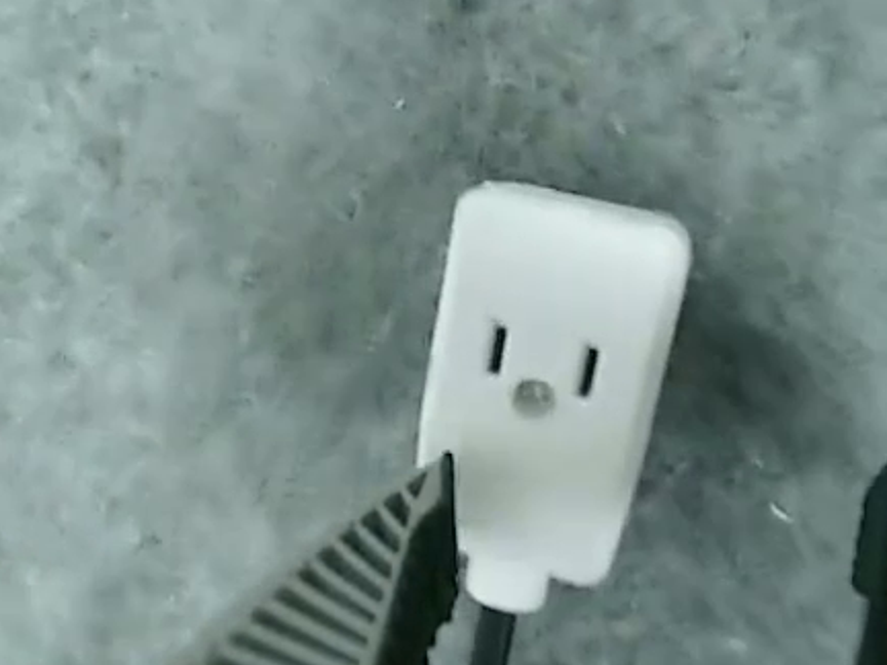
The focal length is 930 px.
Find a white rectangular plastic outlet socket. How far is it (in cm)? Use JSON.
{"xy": [563, 286], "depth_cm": 10.4}
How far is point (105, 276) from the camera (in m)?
0.136
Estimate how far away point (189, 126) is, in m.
0.131
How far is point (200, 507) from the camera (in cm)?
13.9
